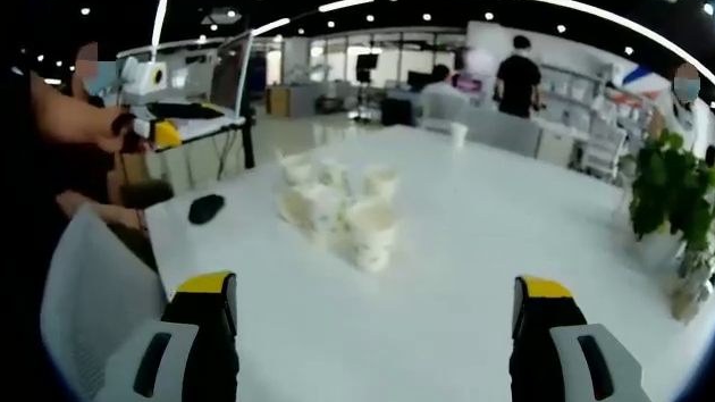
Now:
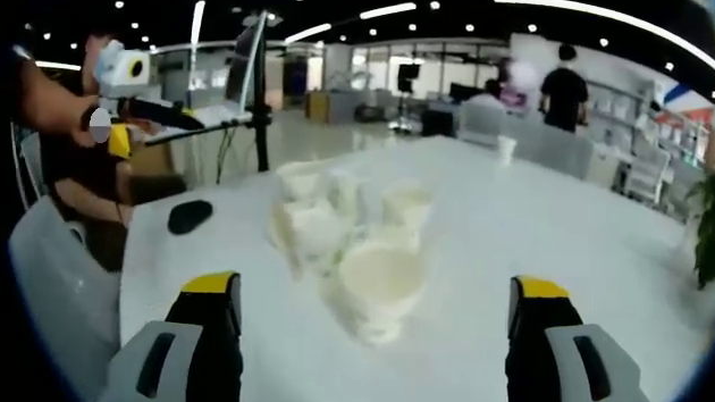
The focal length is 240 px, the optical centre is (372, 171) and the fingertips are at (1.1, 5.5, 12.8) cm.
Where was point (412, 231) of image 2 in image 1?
[387, 198]
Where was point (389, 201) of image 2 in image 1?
[370, 179]
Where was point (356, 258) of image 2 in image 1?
[357, 211]
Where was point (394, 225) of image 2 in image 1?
[373, 194]
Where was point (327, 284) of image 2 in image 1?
[334, 237]
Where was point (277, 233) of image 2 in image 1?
[287, 211]
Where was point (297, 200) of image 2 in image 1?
[298, 184]
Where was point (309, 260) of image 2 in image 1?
[322, 221]
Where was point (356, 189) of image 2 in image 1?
[342, 173]
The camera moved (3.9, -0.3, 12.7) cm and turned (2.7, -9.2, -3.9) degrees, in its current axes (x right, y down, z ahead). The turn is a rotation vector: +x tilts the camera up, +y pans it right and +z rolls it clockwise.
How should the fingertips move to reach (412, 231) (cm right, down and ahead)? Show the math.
Same point in image 1: (387, 198)
Lens distortion: too large to triangulate
Depth ≈ 29.6 cm
Right of the camera ≈ 5.1 cm
Down from the camera ≈ 7.6 cm
Offset = (right, down, depth) - fingertips = (5.1, 7.6, 29.6) - (1.1, 5.5, 12.8) = (4.0, 2.1, 16.8) cm
Is that point where the fingertips would close? no
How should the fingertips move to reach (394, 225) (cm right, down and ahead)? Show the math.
Same point in image 1: (373, 194)
Lens distortion: small
Without the rotation = (373, 194) rotated by (-2.7, 9.2, 3.9) degrees = (410, 207)
Disparity in y = 207 - 225 = -18 px
Pixels from centre = 207 - 171 = 36 px
Depth = (focal length * move down - pixels from centre * move ahead) / disparity = (240 * (-0.3) - 36 * 12.7) / (-18) = (-72 - 457.2) / (-18) = -529.2 / (-18) = 29.4 cm
Right of the camera = (x - centre x) * depth / focal length = (394 - 372) * 29.4 / 240 = 2.7 cm
Down from the camera = (y - centre y) * depth / focal length = (225 - 171) * 29.4 / 240 = 6.6 cm
Offset = (right, down, depth) - fingertips = (2.7, 6.6, 29.4) - (1.1, 5.5, 12.8) = (1.6, 1.1, 16.6) cm
Is that point where the fingertips would close? no
